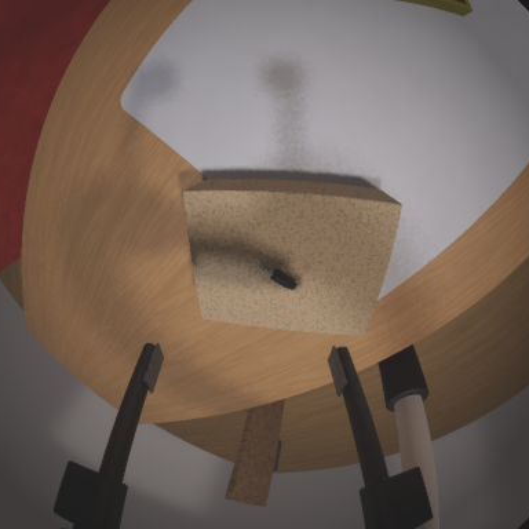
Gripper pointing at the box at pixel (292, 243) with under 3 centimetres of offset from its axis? No
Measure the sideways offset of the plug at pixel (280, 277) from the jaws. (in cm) 2.7 to the right
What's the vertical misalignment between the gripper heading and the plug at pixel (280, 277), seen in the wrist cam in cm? 1.4 up
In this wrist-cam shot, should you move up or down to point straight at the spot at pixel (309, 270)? up
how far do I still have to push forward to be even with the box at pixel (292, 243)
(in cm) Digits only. 7.5
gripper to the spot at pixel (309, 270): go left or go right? right
